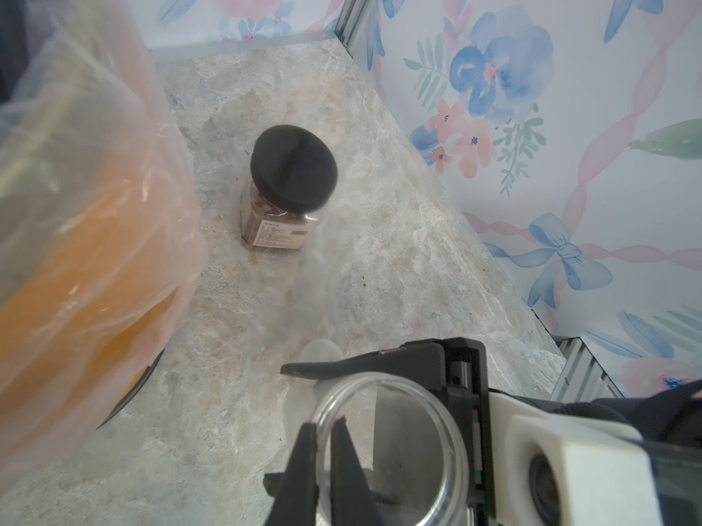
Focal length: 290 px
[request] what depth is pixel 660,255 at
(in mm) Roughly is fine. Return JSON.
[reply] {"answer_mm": 461}
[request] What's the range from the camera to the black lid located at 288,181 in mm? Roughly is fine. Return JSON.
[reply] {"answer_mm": 268}
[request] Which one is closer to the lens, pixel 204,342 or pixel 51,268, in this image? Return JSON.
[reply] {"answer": "pixel 51,268"}
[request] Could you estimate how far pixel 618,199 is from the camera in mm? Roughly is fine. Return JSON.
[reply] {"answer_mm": 462}
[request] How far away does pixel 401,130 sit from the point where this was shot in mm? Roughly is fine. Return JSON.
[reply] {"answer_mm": 556}
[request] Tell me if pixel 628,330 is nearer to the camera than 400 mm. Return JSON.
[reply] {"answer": false}
